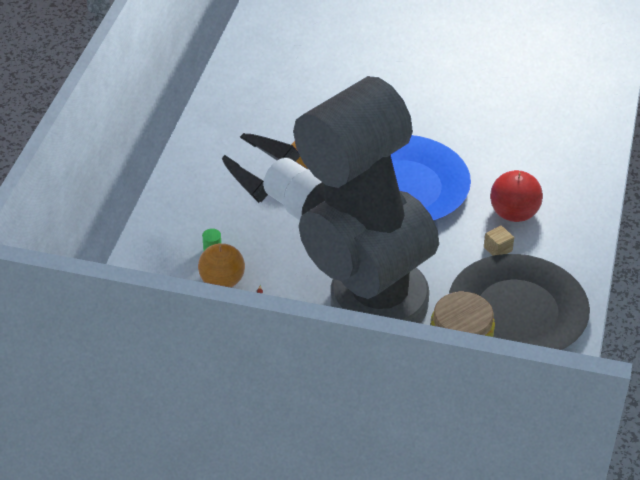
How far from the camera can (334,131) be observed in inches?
71.98

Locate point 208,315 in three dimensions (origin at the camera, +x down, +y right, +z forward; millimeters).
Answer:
(77, -113, 1441)

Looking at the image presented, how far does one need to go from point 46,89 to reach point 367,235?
1934mm

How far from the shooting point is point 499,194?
84.96 inches

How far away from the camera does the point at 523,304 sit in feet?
6.79

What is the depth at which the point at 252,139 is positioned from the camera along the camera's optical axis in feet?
7.06

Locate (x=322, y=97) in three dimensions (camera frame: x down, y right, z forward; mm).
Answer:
(-242, 4, 2414)

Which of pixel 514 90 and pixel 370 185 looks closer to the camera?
pixel 370 185

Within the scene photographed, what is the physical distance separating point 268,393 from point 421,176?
2.737 ft

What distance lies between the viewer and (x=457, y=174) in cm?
225.4

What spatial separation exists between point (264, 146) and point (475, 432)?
78.6 cm

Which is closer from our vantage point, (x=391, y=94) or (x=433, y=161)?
(x=391, y=94)

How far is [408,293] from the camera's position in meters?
2.04

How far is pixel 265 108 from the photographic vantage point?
2392mm

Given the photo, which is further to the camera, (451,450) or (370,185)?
(370,185)

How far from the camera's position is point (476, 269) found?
210.6 centimetres

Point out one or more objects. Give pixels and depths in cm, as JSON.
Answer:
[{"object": "plate", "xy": [528, 299], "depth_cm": 207.6}]

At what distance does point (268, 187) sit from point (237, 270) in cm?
12.9
